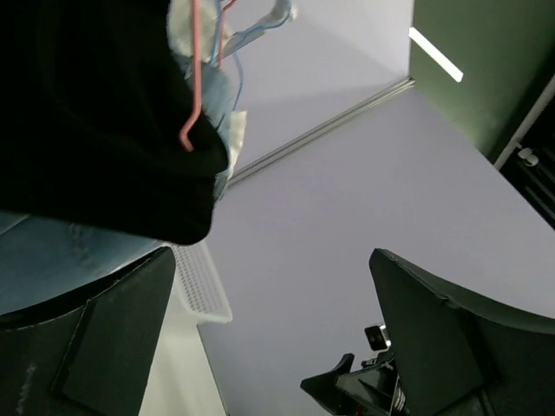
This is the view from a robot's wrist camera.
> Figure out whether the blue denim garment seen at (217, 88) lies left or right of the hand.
Pretty sure it's left.
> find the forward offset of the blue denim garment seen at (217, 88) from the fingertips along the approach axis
0.188 metres forward.
